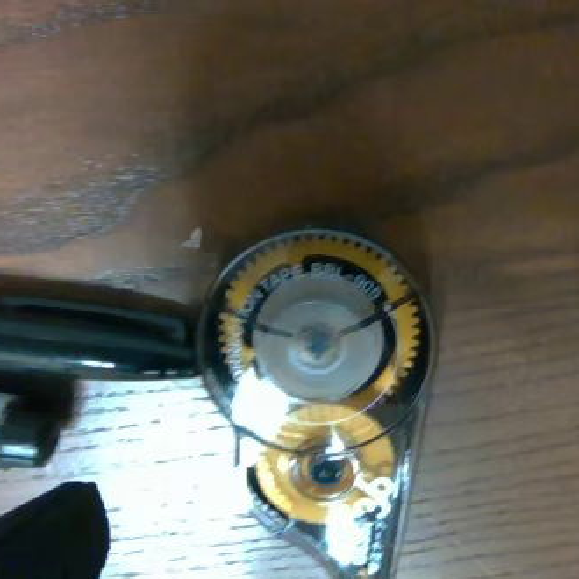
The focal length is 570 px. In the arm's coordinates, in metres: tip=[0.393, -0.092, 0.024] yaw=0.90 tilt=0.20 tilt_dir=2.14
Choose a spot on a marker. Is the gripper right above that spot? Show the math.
Marker: pixel (14, 334)
Where the gripper would land: (355, 455)
Error right in the picture ≈ -0.068 m
Error up in the picture ≈ 0.026 m
Picture right, in the arm's axes = (cos(yaw), sin(yaw)) = (cos(0.90), sin(0.90)) = (0.622, 0.783)
Picture up, in the arm's axes = (-sin(yaw), cos(yaw)) = (-0.783, 0.622)
Move = error right · picture right + error up · picture up = -0.068 · (0.622, 0.783) + 0.026 · (-0.783, 0.622) = (-0.063, -0.037) m
Goal = tip + move = (0.393, -0.092) + (-0.063, -0.037) = (0.330, -0.129) m
Distance to move = √((-0.063)² + (-0.037)²) = 0.073 m
Lined up (within 0.02 m)? 0.073 ≥ 0.02, so no
